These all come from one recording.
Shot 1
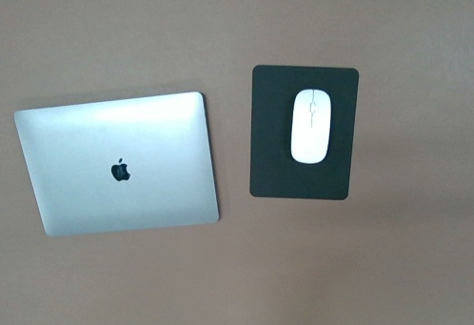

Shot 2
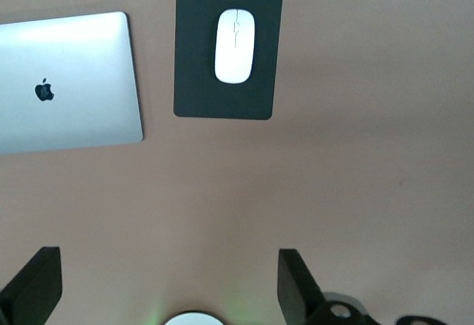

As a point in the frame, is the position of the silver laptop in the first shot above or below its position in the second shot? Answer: Below
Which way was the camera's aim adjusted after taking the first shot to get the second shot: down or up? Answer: Down
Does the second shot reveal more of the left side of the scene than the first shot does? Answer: No
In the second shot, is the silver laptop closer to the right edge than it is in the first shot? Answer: No
